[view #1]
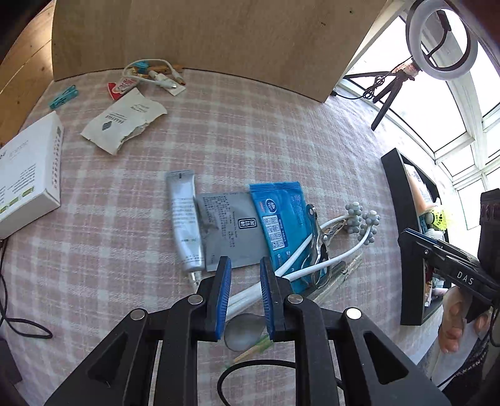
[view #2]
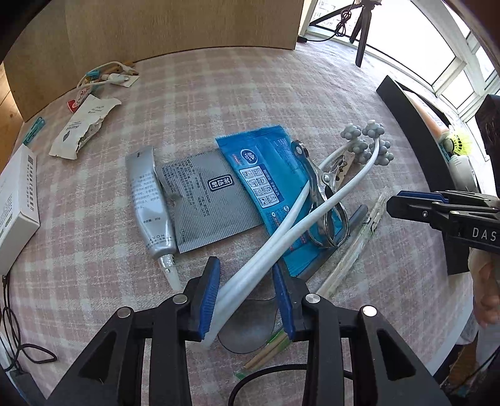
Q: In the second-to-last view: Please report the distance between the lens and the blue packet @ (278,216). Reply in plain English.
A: The depth of the blue packet @ (278,216) is 197 millimeters.
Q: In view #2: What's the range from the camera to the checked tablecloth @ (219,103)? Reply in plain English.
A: From the look of it, the checked tablecloth @ (219,103) is 174 millimeters from the camera.
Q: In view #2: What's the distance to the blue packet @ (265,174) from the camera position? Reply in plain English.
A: The depth at the blue packet @ (265,174) is 149 millimeters.
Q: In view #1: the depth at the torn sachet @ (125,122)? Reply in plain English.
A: Relative to the camera, the torn sachet @ (125,122) sits at a depth of 157 millimeters.
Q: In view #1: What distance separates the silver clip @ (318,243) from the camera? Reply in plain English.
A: The silver clip @ (318,243) has a depth from the camera of 189 millimeters.
